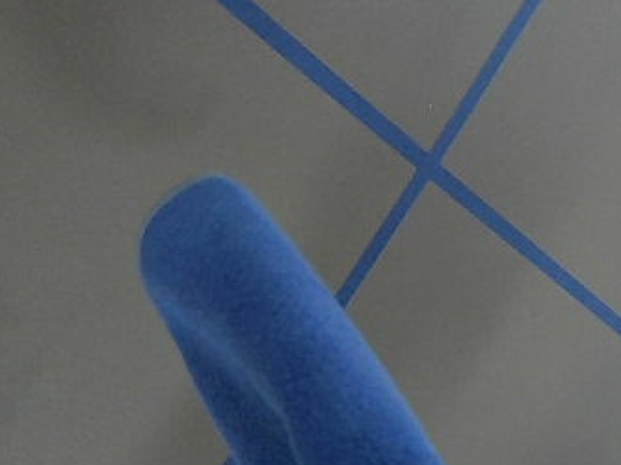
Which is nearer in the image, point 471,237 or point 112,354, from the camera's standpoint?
point 112,354

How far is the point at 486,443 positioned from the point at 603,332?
0.373ft

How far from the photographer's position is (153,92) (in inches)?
14.69

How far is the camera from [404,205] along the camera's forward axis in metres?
0.458

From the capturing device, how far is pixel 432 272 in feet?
1.582

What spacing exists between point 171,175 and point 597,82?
0.266m

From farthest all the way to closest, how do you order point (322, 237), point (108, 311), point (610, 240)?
point (610, 240), point (322, 237), point (108, 311)

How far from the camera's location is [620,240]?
55.7cm

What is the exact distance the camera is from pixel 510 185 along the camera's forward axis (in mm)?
491

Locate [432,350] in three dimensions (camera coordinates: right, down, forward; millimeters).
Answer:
(71, 69, 501)

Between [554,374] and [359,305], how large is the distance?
0.581 ft

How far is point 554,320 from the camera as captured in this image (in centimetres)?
54.8

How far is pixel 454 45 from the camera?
44.1 centimetres

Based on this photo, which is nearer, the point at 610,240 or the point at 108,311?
the point at 108,311

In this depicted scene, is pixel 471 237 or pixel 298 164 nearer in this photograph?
pixel 298 164

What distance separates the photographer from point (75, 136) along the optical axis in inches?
14.31

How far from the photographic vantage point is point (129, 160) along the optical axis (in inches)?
14.87

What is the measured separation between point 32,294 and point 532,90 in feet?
0.921

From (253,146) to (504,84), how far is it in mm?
152

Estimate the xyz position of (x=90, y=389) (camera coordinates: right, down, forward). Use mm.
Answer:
(-96, 69, 402)

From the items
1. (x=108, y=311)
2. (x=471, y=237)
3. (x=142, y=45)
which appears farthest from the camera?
(x=471, y=237)

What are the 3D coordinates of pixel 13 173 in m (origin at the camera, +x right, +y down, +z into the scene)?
(-0.115, -0.023, 0.357)

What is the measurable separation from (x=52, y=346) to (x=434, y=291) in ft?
0.673
